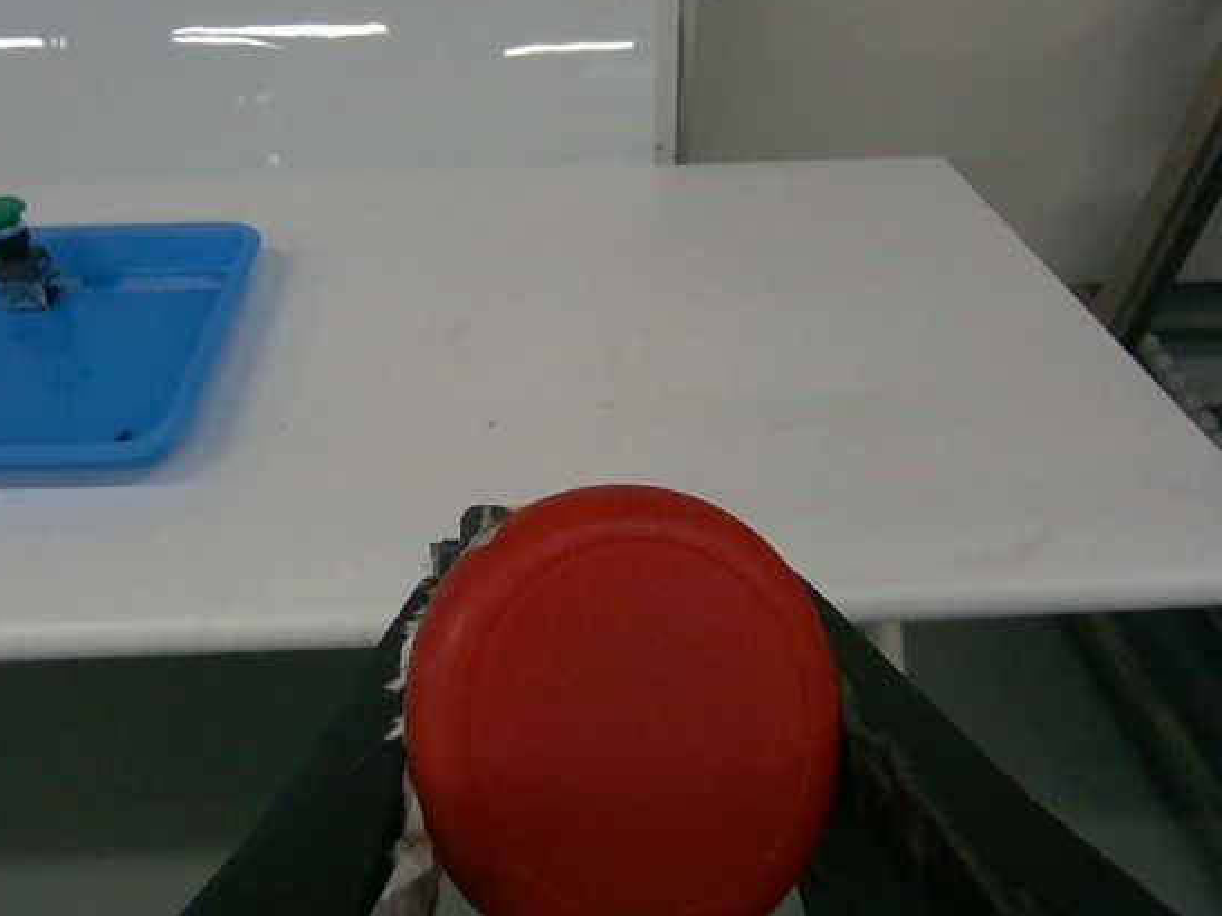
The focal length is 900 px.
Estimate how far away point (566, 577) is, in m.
0.069
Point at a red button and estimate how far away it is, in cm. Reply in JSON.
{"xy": [624, 711], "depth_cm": 6.8}
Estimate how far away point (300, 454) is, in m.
0.536
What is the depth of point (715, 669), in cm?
6.9
